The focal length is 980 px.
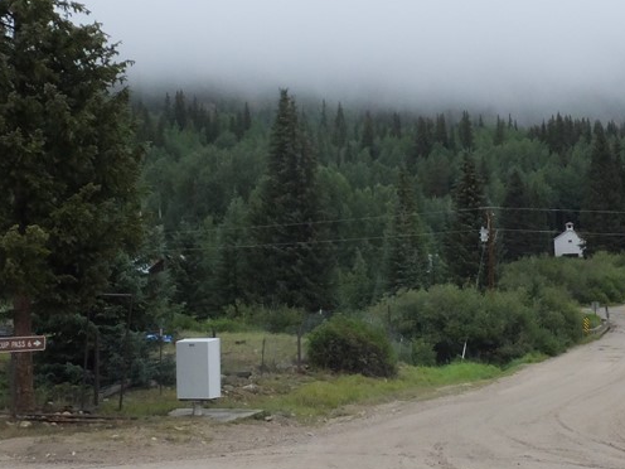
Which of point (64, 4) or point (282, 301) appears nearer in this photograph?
point (64, 4)

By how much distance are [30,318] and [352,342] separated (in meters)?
13.2

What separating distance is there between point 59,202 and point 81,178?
64 centimetres

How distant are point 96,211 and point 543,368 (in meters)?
27.6

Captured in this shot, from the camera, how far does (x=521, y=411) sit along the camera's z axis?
2198cm

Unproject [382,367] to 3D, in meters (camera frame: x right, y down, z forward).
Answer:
(2.26, 4.28, 31.40)

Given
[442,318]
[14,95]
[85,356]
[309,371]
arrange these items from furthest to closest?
[442,318] > [309,371] > [85,356] > [14,95]

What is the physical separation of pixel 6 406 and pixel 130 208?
15.8 feet

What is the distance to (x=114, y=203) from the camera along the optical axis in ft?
63.4

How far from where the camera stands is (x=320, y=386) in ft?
83.2

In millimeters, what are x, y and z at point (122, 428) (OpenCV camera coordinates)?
(-3329, 3406, 17403)

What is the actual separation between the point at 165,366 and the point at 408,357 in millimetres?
16687

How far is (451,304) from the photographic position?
47681 mm

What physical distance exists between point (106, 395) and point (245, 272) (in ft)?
148

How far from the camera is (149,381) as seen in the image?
2527 centimetres

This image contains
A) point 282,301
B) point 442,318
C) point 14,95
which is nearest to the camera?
point 14,95

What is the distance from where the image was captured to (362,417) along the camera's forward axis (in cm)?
2096

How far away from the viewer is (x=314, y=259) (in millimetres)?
66715

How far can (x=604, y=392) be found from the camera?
27322 millimetres

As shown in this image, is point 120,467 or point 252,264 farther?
point 252,264

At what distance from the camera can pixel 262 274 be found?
67394mm

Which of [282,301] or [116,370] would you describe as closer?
[116,370]

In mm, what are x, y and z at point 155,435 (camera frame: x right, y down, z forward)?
(-2640, 3395, 16667)
